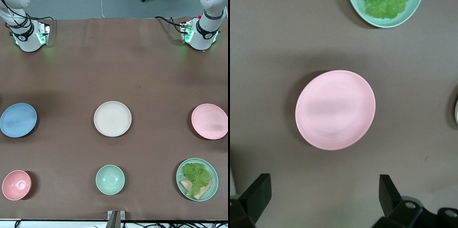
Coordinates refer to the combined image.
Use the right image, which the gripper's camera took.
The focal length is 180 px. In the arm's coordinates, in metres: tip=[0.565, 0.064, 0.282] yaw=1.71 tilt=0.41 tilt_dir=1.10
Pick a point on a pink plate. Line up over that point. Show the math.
Pink plate: pixel (335, 109)
Spot straight below the gripper: (289, 107)
Gap right in the picture: about 0.110 m
Gap up in the picture: about -0.016 m
Picture right, in the arm's axes = (cos(yaw), sin(yaw)) = (cos(1.71), sin(1.71)) = (-0.139, 0.990)
Picture up, in the arm's axes = (-sin(yaw), cos(yaw)) = (-0.990, -0.139)
Move = gap right * picture right + gap up * picture up = 0.110 * (-0.139, 0.990) + (-0.016) * (-0.990, -0.139) = (0.001, 0.111) m
Target = tip + move = (0.565, 0.064) + (0.001, 0.111) = (0.566, 0.175) m
Length of the move = sqrt(0.001^2 + 0.111^2) = 0.111 m
Already lined up (within 0.02 m)? 0.111 >= 0.02, so no
